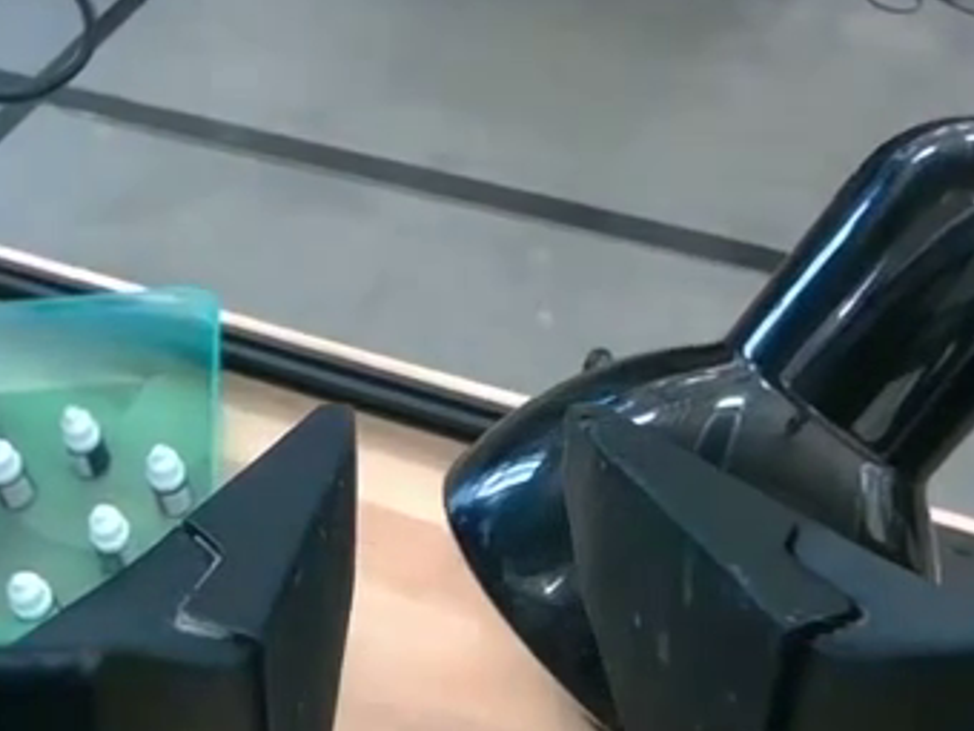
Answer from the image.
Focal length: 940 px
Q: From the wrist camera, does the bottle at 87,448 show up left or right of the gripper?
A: left
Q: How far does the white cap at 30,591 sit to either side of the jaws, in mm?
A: left 173 millimeters
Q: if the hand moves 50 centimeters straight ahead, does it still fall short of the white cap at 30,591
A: no
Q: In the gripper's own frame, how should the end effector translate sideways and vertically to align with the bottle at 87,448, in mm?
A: left 172 millimeters / down 193 millimeters
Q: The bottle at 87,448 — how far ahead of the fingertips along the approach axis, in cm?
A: about 33.6 centimeters
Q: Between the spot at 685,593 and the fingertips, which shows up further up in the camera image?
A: the fingertips
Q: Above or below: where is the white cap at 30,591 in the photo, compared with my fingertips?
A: below
